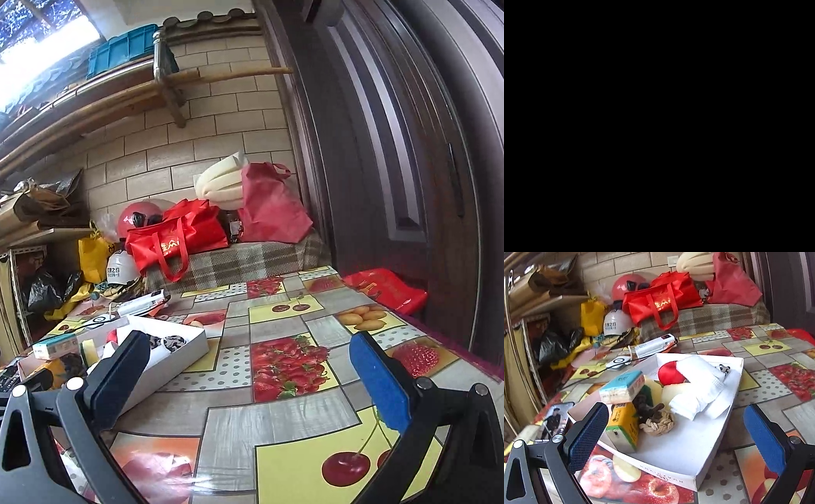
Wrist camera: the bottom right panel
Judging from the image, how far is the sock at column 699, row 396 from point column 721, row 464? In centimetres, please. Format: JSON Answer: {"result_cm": 10.3}
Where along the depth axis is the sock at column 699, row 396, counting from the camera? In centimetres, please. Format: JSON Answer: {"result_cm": 23.3}
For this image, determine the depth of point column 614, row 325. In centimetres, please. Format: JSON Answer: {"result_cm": 91.8}
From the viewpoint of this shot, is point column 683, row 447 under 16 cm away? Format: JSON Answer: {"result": false}
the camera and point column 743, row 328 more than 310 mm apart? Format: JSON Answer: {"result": true}
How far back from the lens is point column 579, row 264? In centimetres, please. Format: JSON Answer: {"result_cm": 94.3}
